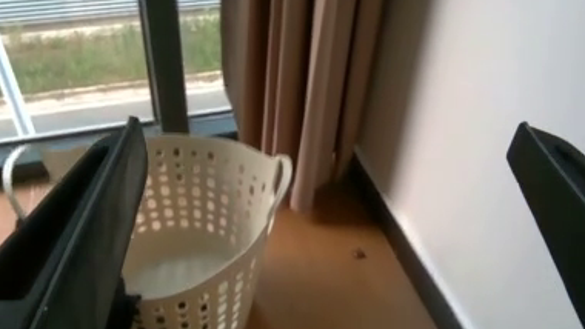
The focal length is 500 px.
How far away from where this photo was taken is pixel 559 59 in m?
0.693

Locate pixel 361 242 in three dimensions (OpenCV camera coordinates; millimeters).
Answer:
(171, 194, 1248)

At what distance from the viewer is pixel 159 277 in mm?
1112

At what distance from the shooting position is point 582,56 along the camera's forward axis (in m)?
0.658

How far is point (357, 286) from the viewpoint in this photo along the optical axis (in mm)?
1148

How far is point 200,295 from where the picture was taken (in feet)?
2.643

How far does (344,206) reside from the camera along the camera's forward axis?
1336mm

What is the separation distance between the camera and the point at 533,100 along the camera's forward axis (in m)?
0.746

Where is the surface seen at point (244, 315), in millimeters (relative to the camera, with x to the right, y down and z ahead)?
(-95, 297, 976)

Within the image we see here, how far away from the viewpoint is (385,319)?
3.557 ft

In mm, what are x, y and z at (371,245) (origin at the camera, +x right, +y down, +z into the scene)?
(197, 201, 1241)

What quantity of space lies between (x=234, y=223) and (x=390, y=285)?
1.267ft

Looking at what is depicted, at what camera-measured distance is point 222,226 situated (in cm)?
112.4
